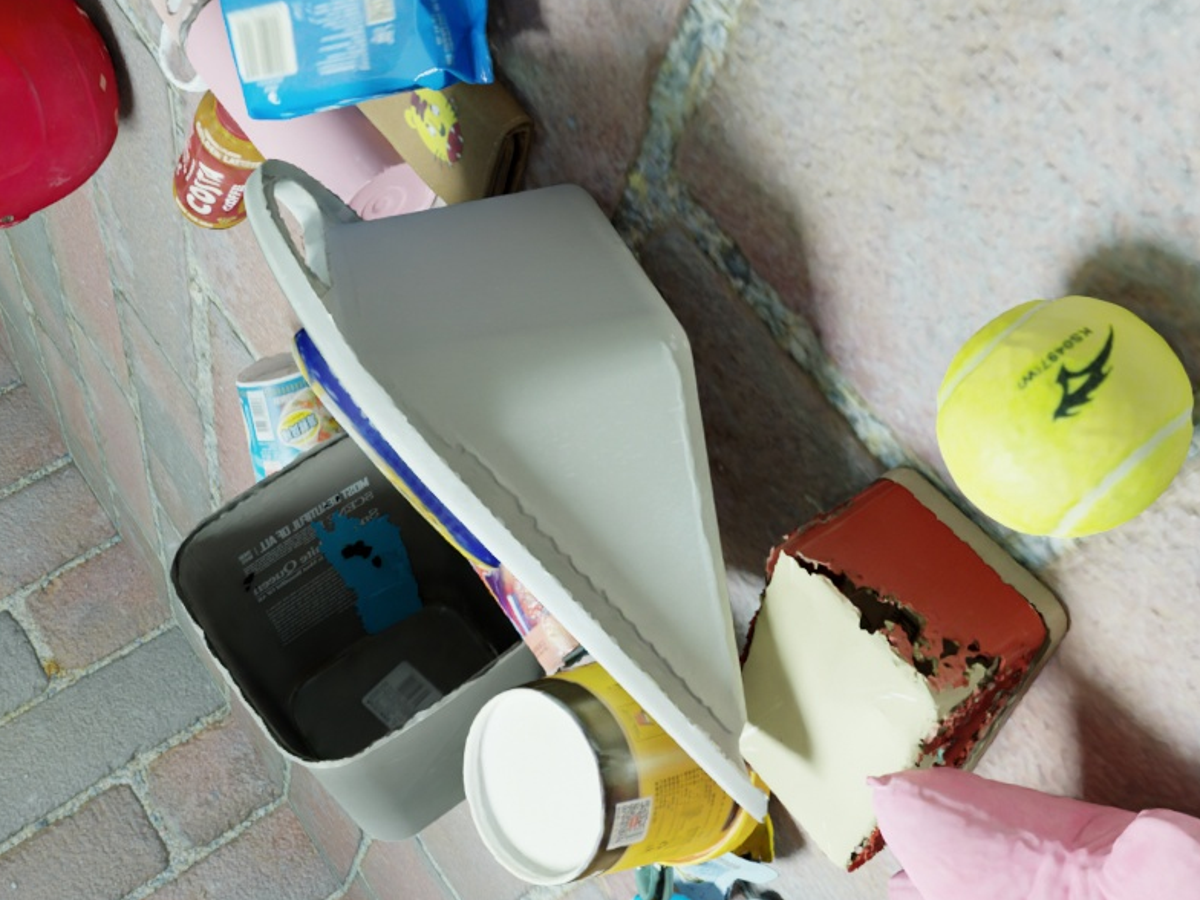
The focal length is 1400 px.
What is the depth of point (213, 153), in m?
0.85
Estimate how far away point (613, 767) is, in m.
0.64
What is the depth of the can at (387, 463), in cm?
64.3
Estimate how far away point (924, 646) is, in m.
0.50
